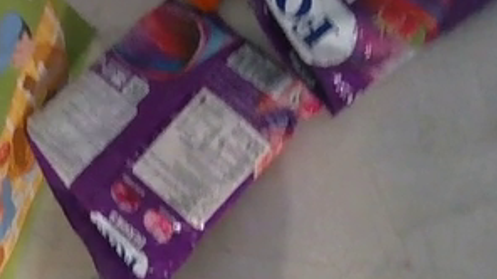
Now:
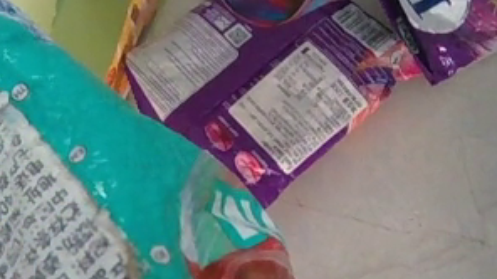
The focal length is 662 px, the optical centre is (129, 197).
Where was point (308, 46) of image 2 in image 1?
[205, 94]
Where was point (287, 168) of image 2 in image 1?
[198, 223]
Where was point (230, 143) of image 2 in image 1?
[137, 204]
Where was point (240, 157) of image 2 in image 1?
[149, 216]
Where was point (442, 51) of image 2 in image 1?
[337, 81]
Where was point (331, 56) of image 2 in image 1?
[229, 102]
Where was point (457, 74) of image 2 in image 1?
[356, 102]
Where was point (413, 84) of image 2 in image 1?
[315, 119]
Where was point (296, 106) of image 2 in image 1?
[199, 158]
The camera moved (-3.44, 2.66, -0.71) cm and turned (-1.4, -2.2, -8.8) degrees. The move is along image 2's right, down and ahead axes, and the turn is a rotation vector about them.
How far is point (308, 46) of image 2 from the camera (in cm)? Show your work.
In image 1: (205, 94)
Lens distortion: small
Corrected for the turn = (205, 94) rotated by (1.4, 2.2, 8.8) degrees = (247, 92)
Shift in x = 247 - 308 = -61 px
Pixels from centre = 247 - 129 = 118 px
Depth = (focal length · move right - pixels from centre · move ahead) / shift = (662 · (-3.44) - 118 · (-0.71)) / (-61) = (-2277.28 - (-83.78)) / (-61) = -2193.5 / (-61) = 36.0 cm
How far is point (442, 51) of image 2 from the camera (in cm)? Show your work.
In image 1: (337, 81)
Lens distortion: small
Corrected for the turn = (337, 81) rotated by (1.4, 2.2, 8.8) degrees = (383, 98)
Shift in x = 383 - 442 = -59 px
Pixels from centre = 383 - 129 = 254 px
Depth = (focal length · move right - pixels from centre · move ahead) / shift = (662 · (-3.44) - 254 · (-0.71)) / (-59) = (-2277.28 - (-180.34)) / (-59) = -2096.94 / (-59) = 35.5 cm
